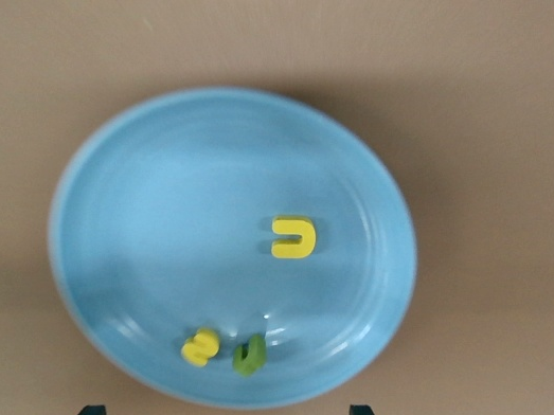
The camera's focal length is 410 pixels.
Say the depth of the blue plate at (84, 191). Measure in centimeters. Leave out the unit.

21.3

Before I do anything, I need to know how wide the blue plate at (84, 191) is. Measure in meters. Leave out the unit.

0.195

